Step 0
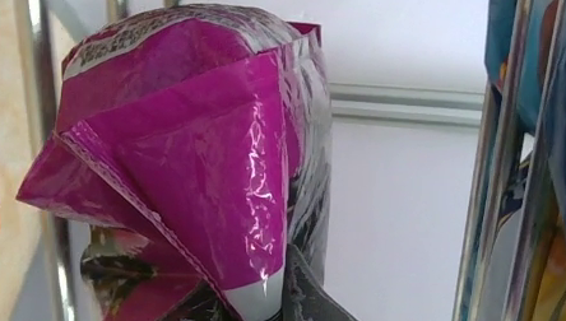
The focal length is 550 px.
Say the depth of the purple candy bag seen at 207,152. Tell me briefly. Around 0.10 m.
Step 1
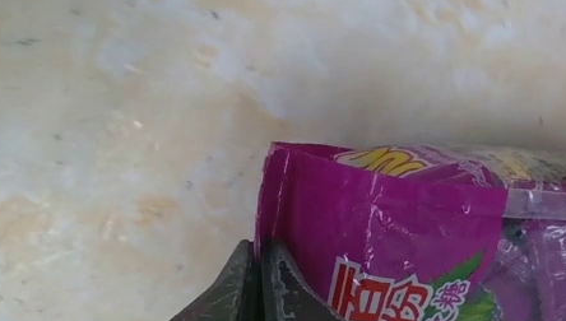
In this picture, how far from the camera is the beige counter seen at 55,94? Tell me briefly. It's roughly 0.19 m from the lens.
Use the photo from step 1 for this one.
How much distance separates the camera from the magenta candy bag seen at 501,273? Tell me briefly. Roughly 0.14 m.
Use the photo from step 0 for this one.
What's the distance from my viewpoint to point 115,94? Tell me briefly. Roughly 0.11 m from the viewpoint.
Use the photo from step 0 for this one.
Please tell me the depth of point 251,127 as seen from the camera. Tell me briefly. The depth is 0.10 m.
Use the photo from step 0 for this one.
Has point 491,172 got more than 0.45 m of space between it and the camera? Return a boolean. false
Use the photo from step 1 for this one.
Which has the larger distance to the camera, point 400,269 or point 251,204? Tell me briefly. The more distant is point 251,204.
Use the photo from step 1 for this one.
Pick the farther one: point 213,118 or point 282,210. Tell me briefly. Point 213,118, it's more distant.
